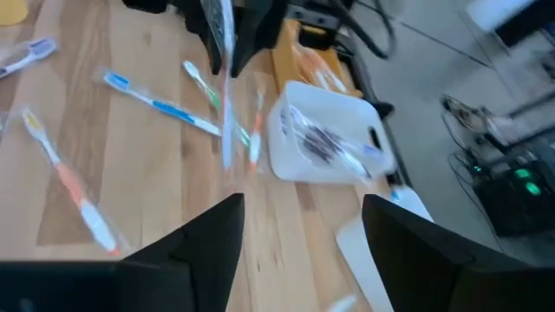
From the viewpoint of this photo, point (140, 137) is 35.8 cm away.
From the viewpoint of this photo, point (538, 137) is 264.2 cm away.
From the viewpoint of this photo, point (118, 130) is 34.8 cm away.
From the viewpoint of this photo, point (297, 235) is 40.8 cm away.
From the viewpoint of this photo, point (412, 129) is 249.1 cm away.
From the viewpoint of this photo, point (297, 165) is 39.2 cm away.
